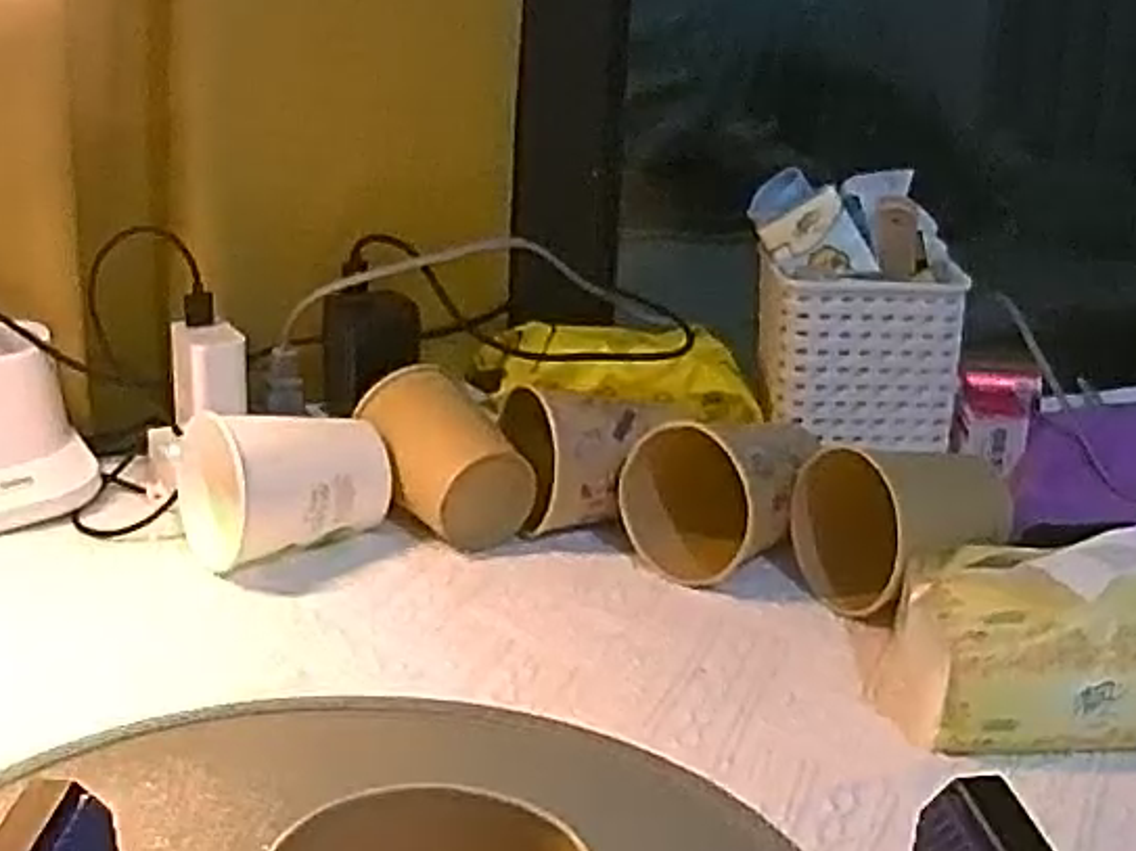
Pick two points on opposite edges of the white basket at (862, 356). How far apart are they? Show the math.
True size ≈ 10.5 cm
Edge pixels: (762, 351), (961, 356)
Size in pixels = √((961 − 762)² + (356 − 351)²) = 199 px
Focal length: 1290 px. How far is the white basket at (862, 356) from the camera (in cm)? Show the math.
Depth = focal length × true size / size in pixels = 1290 × 10.5 / 199 = 68.1 cm
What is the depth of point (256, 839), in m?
0.401
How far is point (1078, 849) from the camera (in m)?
0.395
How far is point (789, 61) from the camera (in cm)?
78.3
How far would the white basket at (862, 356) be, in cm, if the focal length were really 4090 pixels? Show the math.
Depth = focal length × true size / size in pixels = 4090 × 10.5 / 199 = 215.8 cm
